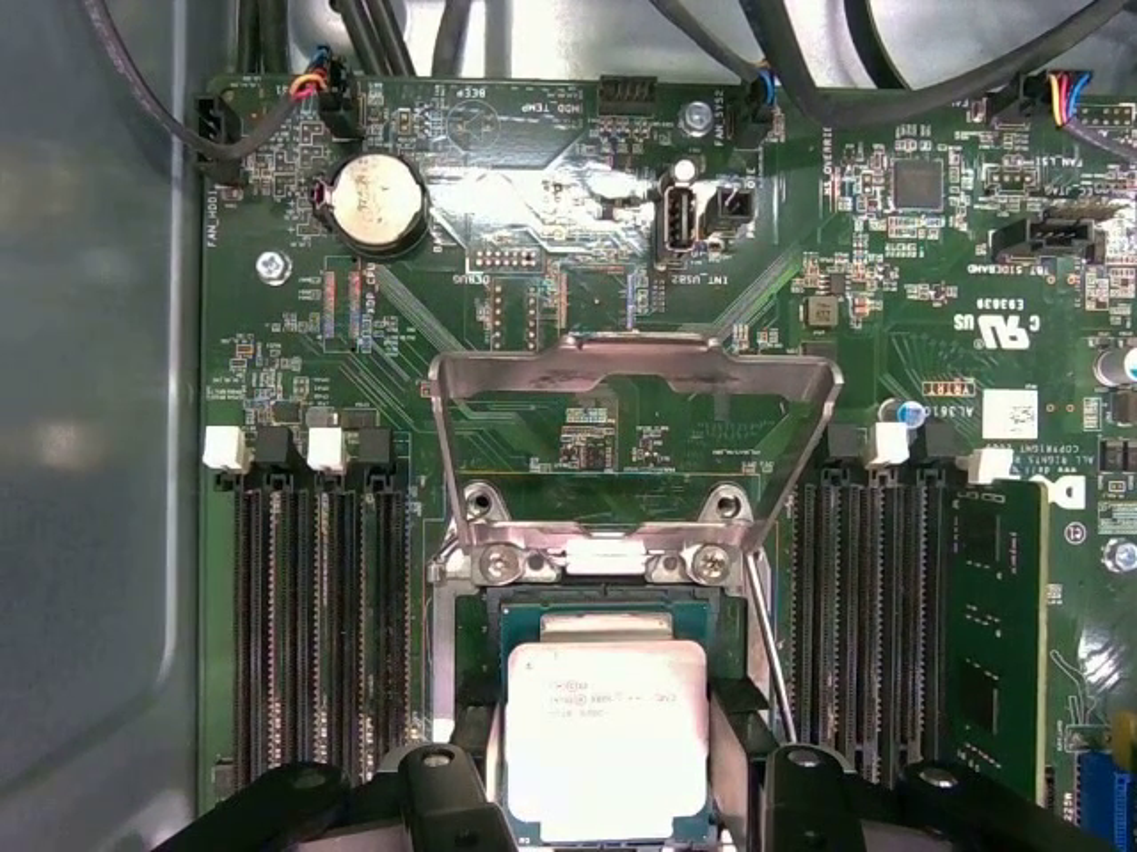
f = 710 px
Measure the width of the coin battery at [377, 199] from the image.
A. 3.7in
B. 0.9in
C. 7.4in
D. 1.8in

B

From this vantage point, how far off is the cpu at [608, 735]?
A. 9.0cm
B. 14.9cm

B

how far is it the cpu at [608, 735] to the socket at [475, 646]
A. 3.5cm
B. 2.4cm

A

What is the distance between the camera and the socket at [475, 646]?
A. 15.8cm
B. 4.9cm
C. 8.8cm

A

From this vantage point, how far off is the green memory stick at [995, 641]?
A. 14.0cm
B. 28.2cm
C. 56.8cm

A

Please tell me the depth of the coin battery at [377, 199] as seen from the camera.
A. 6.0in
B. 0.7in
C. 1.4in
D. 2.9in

A

